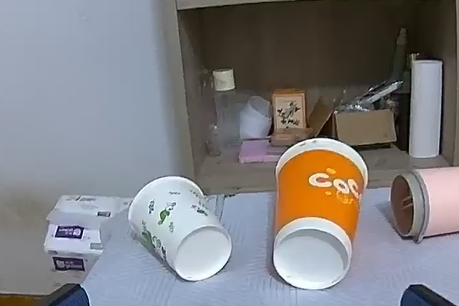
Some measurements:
From the camera's view, is the claim 'the white printed paper cup at [169, 215] is not left of the orange paper cup at [322, 177]' mistaken?
yes
Should the camera pan left to bring the orange paper cup at [322, 177] to the centre of the shot?
no
Pushing the pink tumbler over toward the white printed paper cup at [169, 215]: left or right, camera view?
left
Pushing the pink tumbler from its left side in the image, would it travel toward the edge or the middle of the photo?
the edge
